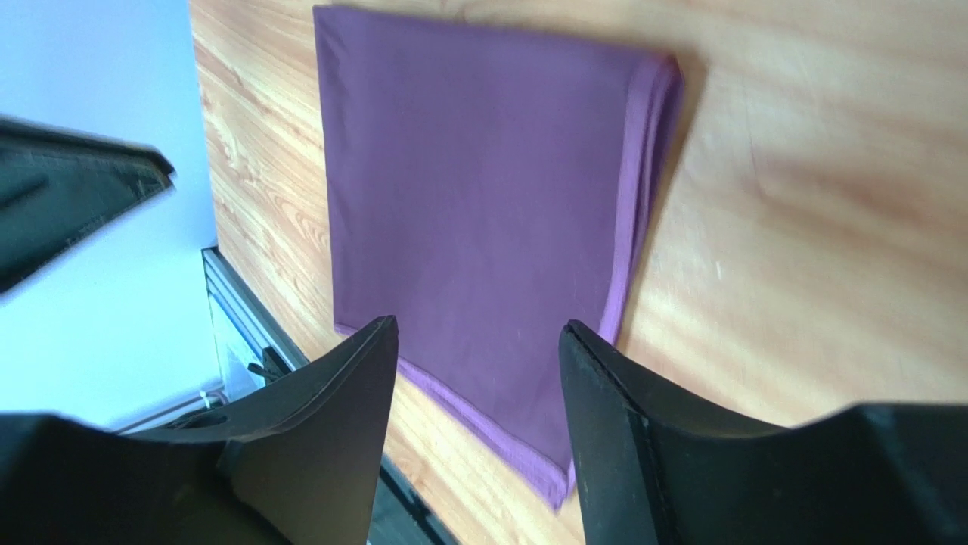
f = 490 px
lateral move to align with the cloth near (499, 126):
1 cm right
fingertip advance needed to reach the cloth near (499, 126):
13 cm
